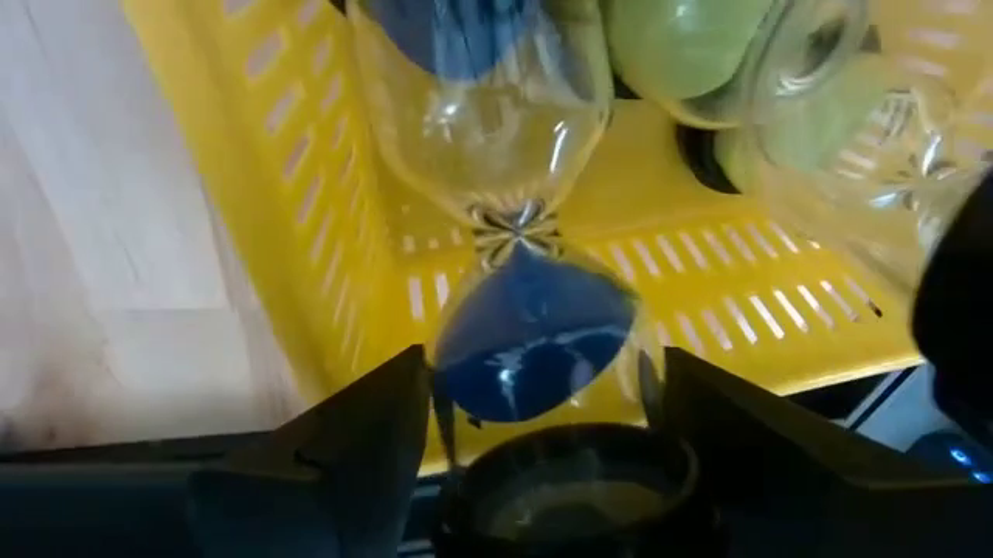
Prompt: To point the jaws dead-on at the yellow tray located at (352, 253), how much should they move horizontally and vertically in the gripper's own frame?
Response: left 4.2 cm, up 2.3 cm

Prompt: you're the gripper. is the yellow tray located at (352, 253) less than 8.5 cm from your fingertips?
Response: yep

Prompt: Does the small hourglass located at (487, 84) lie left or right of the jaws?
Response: left

